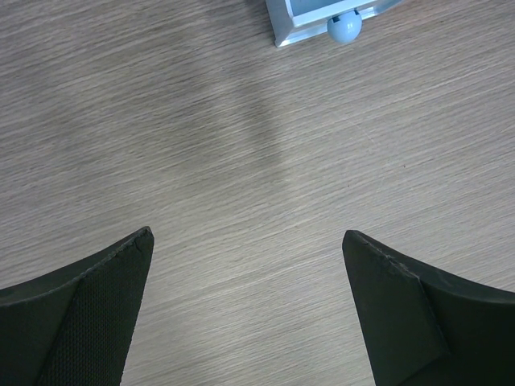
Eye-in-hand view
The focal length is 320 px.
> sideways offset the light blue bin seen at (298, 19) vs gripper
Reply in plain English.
The lateral shift required before the jaws line up with the light blue bin seen at (298, 19) is 0.022m right.
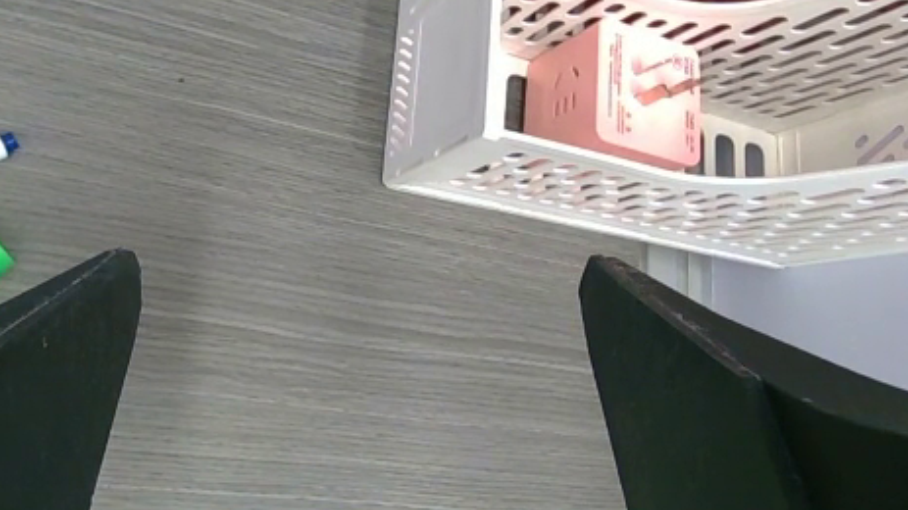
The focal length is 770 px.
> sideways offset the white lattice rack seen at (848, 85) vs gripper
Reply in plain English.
The lateral shift required before the jaws line up with the white lattice rack seen at (848, 85) is 0.243m right.
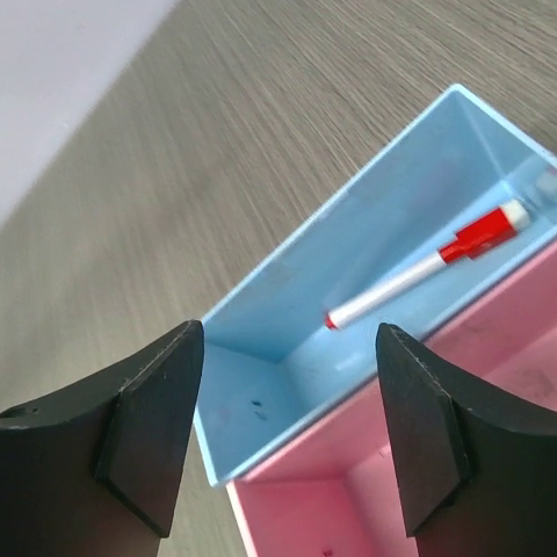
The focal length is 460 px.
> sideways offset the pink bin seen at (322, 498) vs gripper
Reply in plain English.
The lateral shift required before the jaws line up with the pink bin seen at (322, 498) is 0.014m right.
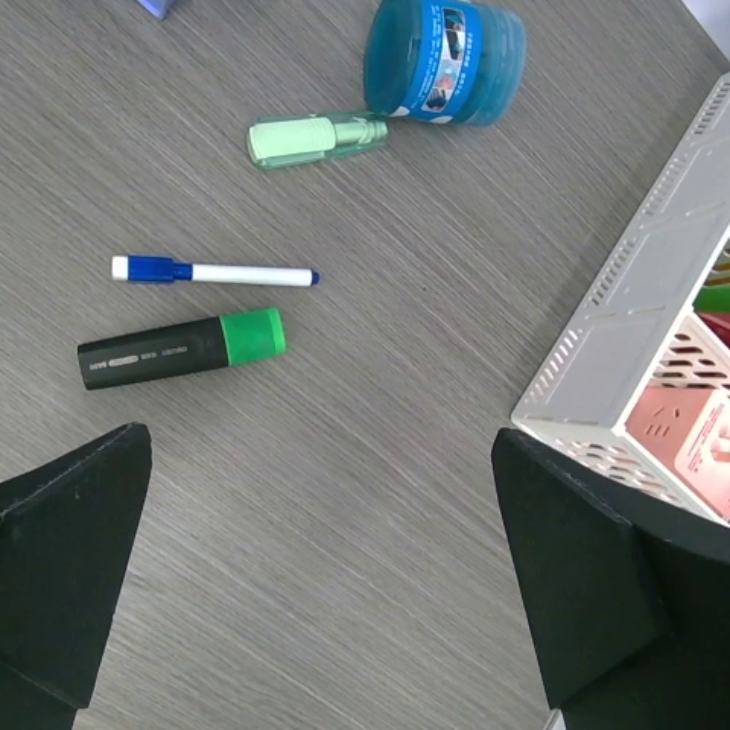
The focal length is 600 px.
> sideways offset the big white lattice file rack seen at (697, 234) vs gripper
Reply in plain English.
The lateral shift required before the jaws line up with the big white lattice file rack seen at (697, 234) is 0.221m right.
